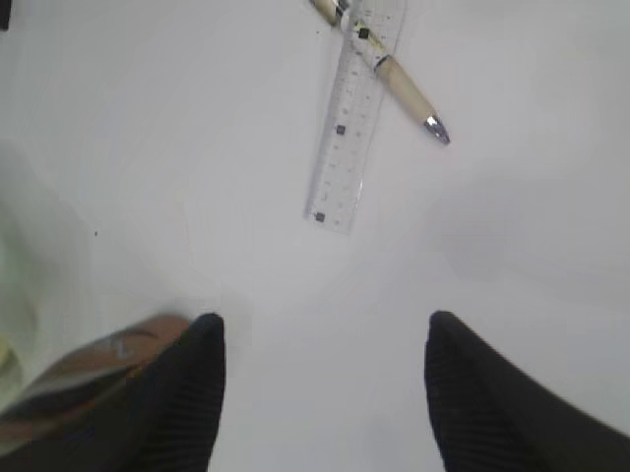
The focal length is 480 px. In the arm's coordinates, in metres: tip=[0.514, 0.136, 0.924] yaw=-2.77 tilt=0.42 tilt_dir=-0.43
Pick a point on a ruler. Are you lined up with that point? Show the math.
Ruler: pixel (357, 93)
Where the gripper would land: (403, 258)
Offset right in the picture ~ -0.027 m
Offset up in the picture ~ 0.091 m
Picture right, in the arm's axes = (cos(yaw), sin(yaw)) = (cos(-2.77), sin(-2.77)) = (-0.932, -0.363)
Picture up, in the arm's axes = (-sin(yaw), cos(yaw)) = (0.363, -0.932)
Move = offset right * picture right + offset up * picture up = -0.027 * (-0.932, -0.363) + 0.091 * (0.363, -0.932) = (0.058, -0.075) m
Target = tip + move = (0.514, 0.136) + (0.058, -0.075) = (0.572, 0.061) m
Distance to move = sqrt(0.058**2 + (-0.075)**2) = 0.095 m
Lined up (within 0.02 m)? 0.095 >= 0.02, so no
